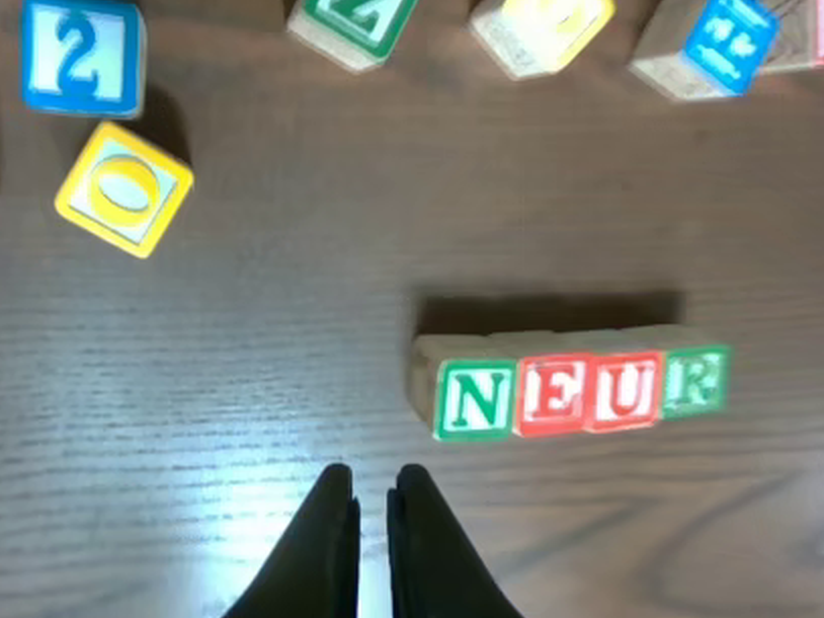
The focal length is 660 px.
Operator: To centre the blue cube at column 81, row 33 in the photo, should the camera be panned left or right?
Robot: left
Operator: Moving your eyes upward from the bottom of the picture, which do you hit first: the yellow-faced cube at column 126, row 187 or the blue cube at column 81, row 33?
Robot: the yellow-faced cube
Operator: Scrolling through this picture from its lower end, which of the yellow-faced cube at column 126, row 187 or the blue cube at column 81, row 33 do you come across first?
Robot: the yellow-faced cube
